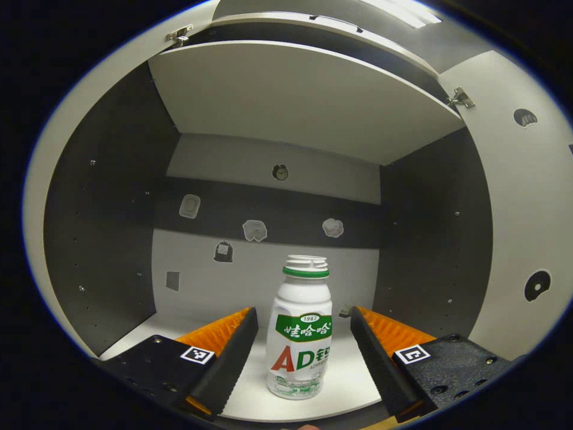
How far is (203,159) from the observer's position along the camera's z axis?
33.9 cm

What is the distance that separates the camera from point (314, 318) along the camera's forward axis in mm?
121

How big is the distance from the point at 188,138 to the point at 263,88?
0.209 m

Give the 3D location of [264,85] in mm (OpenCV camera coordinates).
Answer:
(-37, -205, 207)

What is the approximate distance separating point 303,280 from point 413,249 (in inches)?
10.88

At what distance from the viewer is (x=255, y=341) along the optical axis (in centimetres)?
27.3

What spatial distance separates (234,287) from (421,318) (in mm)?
356

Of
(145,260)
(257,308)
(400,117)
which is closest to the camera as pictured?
(400,117)

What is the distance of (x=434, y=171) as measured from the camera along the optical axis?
0.257 meters

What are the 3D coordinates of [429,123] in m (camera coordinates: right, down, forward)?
(0.231, -0.176, 0.214)

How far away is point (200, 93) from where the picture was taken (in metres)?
0.217

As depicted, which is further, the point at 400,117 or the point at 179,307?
the point at 179,307

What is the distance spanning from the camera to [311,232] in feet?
1.215

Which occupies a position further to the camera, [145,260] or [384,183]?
[384,183]

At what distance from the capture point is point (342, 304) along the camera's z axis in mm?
373

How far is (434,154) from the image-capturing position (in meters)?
0.257

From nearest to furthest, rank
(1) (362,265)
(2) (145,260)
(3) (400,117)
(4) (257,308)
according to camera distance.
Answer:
(3) (400,117)
(2) (145,260)
(4) (257,308)
(1) (362,265)

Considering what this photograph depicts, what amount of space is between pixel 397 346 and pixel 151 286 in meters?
0.404

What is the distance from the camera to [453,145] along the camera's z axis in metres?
0.207

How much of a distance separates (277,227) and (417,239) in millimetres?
267

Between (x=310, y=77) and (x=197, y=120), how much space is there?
0.228 metres

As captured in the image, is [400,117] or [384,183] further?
[384,183]

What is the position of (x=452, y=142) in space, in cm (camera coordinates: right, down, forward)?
(27.7, -14.5, 20.7)
